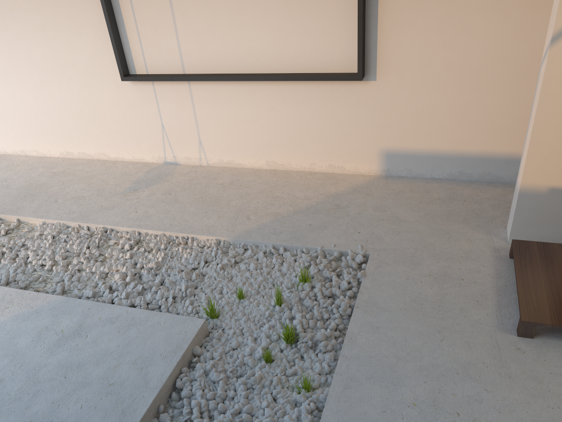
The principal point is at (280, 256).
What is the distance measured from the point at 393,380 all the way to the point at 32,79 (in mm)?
4078

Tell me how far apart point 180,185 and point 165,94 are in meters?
0.77

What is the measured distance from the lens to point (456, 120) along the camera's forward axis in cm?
339

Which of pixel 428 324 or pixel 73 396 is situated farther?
pixel 428 324

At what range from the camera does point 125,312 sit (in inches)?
102

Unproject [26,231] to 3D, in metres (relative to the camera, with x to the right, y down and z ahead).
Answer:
(-1.91, -0.19, 3.64)

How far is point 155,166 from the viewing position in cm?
435

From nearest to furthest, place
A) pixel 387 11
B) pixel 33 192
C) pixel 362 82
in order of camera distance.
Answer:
1. pixel 387 11
2. pixel 362 82
3. pixel 33 192

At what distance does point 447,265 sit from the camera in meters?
2.78

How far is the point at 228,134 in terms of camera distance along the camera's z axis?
4.01m

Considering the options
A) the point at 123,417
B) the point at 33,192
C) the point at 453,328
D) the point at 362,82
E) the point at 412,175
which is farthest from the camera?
the point at 33,192

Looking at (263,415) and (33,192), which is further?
(33,192)

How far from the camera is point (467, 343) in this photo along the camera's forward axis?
2272mm

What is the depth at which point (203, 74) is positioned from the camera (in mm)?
3739

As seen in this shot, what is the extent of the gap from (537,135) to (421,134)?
1082 mm

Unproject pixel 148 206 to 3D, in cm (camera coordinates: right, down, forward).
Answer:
(-102, -39, 371)

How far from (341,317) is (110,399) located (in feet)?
3.89

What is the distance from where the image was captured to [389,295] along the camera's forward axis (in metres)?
2.60

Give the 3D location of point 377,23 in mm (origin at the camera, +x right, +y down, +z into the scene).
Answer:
(640, -1540, 3200)

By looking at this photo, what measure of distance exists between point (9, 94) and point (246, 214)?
2761mm

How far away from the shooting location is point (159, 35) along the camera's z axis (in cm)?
369

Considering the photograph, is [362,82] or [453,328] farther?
[362,82]

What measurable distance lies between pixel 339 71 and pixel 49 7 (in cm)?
241
